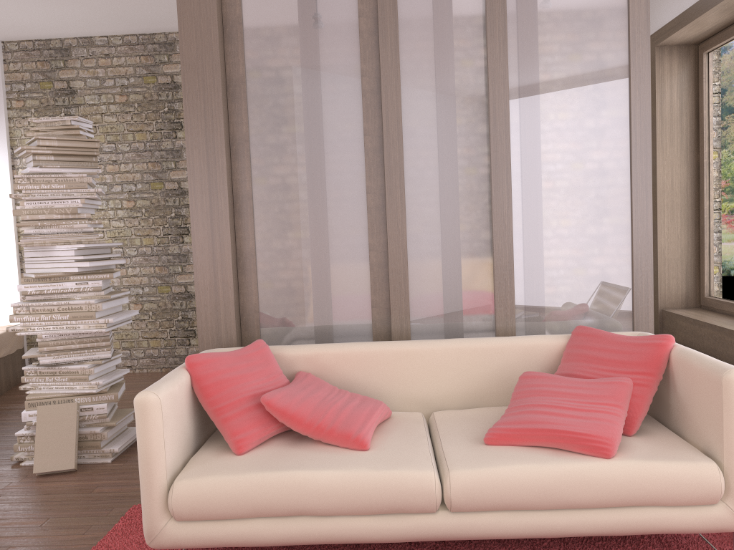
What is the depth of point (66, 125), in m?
3.932
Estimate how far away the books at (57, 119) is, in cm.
393.4
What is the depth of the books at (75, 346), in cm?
401.1
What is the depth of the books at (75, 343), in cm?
399.0
